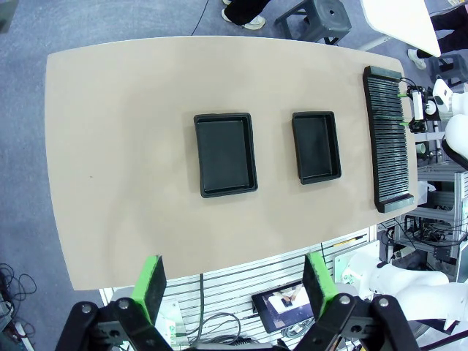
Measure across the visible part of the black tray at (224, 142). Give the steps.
Physical size ≈ 18.9 cm
Edge pixels: (222, 114), (229, 194)
Size in the image = √((229 - 222)² + (194 - 114)²) = 80 px
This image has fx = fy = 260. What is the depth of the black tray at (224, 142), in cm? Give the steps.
Distance from the camera = focal length · physical size / size in the image = 260 · 18.9 / 80 = 61.4 cm
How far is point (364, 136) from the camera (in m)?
0.77
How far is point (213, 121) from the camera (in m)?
0.61
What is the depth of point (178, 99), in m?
0.60
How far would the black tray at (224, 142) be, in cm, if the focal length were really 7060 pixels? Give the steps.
Distance from the camera = focal length · physical size / size in the image = 7060 · 18.9 / 80 = 1667.9 cm
